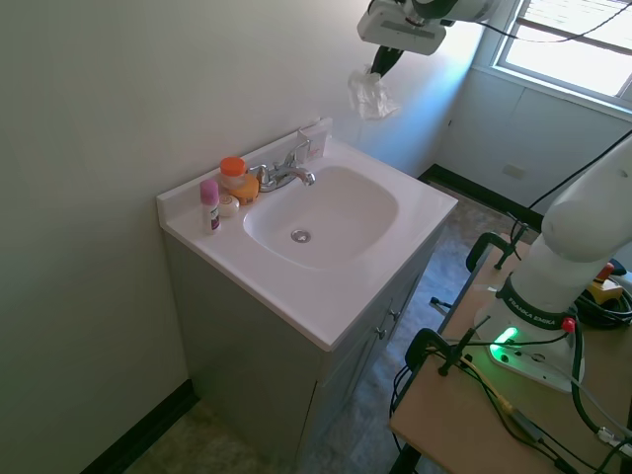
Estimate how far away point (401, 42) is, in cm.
84.1
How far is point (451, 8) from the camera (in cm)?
64.0
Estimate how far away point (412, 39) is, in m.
0.84
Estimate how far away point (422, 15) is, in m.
0.66
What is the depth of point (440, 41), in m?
0.86
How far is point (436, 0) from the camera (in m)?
0.62
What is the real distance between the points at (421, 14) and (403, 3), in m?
0.13
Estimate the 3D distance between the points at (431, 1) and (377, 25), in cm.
17.6
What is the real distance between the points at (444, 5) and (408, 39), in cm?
21.9
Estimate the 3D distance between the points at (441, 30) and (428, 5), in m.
0.22
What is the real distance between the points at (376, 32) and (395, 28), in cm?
4.2
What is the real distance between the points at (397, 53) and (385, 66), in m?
0.04
